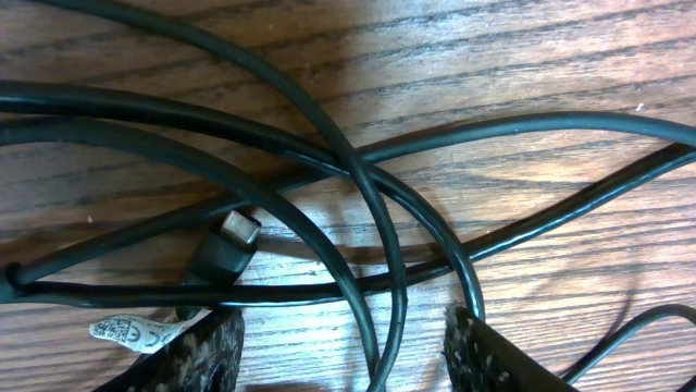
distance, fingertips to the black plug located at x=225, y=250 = 37 millimeters
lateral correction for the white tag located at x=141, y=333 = left
